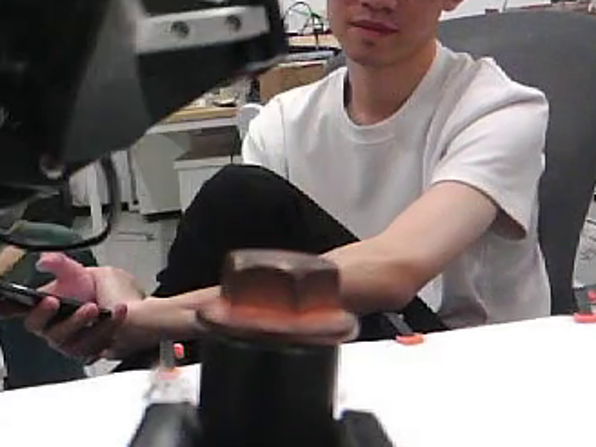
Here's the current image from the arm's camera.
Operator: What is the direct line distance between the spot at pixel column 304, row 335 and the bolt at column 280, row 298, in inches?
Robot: Roughly 0.2 in.
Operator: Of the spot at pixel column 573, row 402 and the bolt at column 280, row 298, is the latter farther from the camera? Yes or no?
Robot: No.
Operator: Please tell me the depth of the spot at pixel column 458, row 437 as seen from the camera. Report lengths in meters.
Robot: Roughly 0.554 m.
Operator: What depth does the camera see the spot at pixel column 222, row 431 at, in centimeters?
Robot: Roughly 10.5 cm.
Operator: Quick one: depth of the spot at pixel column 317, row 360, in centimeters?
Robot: Roughly 10.5 cm.
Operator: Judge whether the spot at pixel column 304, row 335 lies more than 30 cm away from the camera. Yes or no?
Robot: No.
